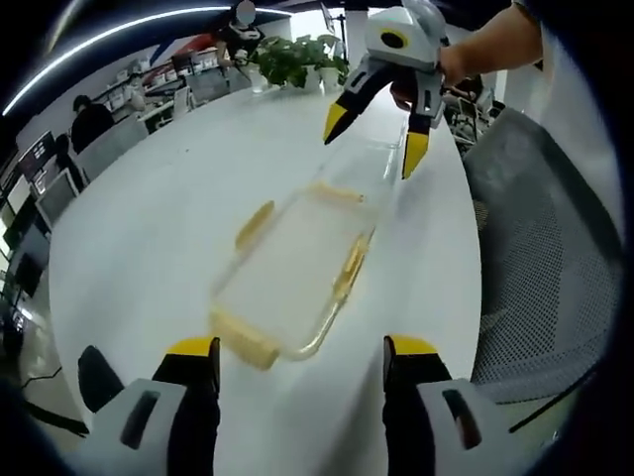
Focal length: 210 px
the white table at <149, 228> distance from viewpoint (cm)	23.9
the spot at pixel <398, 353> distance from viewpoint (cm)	8.7
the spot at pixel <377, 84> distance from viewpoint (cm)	18.4
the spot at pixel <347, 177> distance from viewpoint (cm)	27.4
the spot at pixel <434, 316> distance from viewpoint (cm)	14.5
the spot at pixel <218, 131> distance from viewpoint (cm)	46.6
